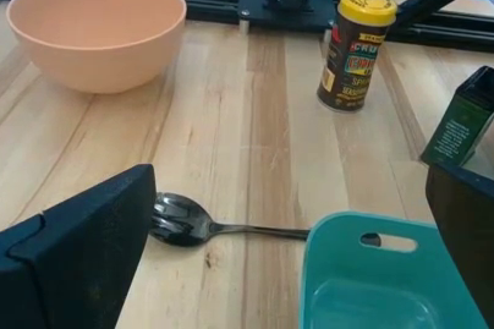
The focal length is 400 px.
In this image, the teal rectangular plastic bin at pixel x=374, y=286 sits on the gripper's right.
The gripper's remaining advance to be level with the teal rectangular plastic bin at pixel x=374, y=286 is 102 millimetres.
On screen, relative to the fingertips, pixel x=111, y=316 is lower.
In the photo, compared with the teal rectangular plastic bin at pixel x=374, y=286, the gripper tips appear higher.
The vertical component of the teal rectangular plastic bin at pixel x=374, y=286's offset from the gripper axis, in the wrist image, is 134 millimetres down.
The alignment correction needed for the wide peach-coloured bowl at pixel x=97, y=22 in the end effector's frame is 182 millimetres left and 4 millimetres up.
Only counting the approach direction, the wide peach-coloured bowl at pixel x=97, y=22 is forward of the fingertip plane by 319 millimetres.
